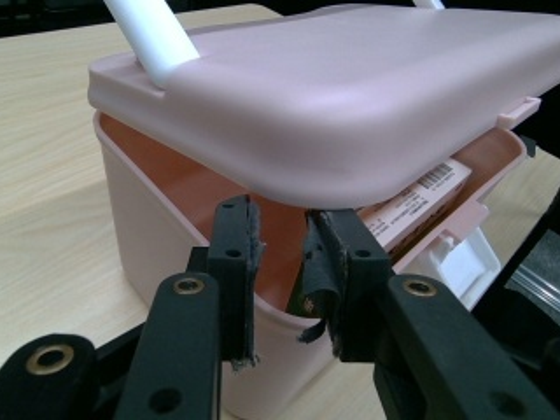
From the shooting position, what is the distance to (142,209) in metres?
0.177

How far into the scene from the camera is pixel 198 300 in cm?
6.6

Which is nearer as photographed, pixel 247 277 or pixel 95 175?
pixel 247 277

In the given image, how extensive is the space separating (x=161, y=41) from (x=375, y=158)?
0.301 feet

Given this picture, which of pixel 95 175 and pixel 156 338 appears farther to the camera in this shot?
pixel 95 175

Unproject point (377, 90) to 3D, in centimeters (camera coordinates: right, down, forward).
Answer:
(2.5, -3.1, 10.1)

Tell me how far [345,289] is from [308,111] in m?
0.044

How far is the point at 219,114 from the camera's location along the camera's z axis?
113 mm

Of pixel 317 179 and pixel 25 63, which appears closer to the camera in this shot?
pixel 317 179

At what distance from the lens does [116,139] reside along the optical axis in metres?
0.198

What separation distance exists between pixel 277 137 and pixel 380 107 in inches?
1.07

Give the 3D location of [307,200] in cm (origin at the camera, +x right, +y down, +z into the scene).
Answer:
(0.7, -0.2, 10.0)

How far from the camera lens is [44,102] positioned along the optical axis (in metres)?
0.386

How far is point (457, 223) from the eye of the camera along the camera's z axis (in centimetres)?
18.1

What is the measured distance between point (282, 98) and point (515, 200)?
1.386ft

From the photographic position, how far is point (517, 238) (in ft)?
1.273

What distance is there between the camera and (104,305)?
24.5 centimetres
